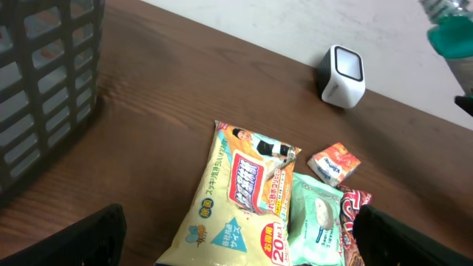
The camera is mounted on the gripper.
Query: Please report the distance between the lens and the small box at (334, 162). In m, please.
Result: Approx. 0.358 m.
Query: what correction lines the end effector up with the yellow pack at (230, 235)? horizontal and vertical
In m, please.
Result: 0.006 m left, 0.103 m down.
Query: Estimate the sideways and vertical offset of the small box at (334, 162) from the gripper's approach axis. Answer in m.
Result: 0.144 m right, 0.125 m down.
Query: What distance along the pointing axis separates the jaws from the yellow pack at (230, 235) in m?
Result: Approx. 0.081 m.
